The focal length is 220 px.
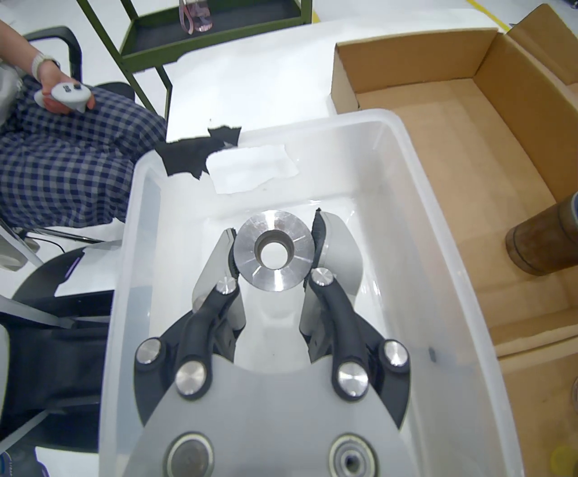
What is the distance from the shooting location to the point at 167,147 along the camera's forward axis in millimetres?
158

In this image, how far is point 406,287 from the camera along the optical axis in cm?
15.1

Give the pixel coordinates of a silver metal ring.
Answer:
[289, 274]

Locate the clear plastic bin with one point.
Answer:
(445, 235)

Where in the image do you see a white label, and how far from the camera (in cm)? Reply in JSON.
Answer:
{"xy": [251, 168], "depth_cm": 18.3}

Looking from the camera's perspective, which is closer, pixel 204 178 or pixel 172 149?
pixel 172 149

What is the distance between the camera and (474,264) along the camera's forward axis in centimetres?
19.0

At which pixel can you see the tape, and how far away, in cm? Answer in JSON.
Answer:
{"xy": [187, 155], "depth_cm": 16.5}

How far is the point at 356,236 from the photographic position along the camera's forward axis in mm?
217

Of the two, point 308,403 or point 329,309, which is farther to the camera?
point 329,309

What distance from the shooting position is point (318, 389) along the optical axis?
5.5 cm

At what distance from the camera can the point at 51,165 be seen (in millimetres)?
364

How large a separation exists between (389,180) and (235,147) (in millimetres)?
118

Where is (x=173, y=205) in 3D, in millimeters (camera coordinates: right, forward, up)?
(-100, 203, 21)

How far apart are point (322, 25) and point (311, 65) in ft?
0.39

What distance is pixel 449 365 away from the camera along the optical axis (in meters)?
0.11

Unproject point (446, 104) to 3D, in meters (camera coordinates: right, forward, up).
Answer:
(0.217, 0.264, 0.161)

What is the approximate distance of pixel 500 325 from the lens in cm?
16.8

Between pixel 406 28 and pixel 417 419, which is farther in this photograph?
pixel 406 28

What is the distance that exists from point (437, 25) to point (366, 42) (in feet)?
0.83

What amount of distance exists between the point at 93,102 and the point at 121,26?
244.8 cm
